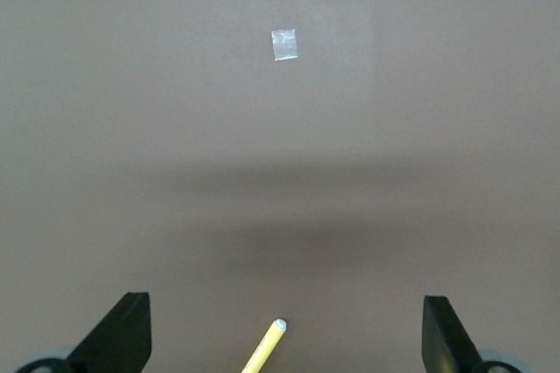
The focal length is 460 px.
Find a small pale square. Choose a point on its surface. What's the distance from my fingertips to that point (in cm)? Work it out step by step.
Where the fingertips would meet: pixel (288, 304), depth ≈ 16.4 cm
Small pale square: pixel (285, 45), depth ≈ 47.3 cm
Ahead = object depth − fingertip depth = 47.3 − 16.4 = 30.9 cm
Right of the fingertips ≈ -2.2 cm
Down from the fingertips ≈ -14.9 cm
Straight-line distance = √(ahead² + right² + down²) = √(30.9² + (-2.2)² + (-14.9)²) = 34.4 cm
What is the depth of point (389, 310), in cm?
50.4
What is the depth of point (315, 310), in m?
0.502
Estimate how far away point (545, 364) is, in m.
0.514
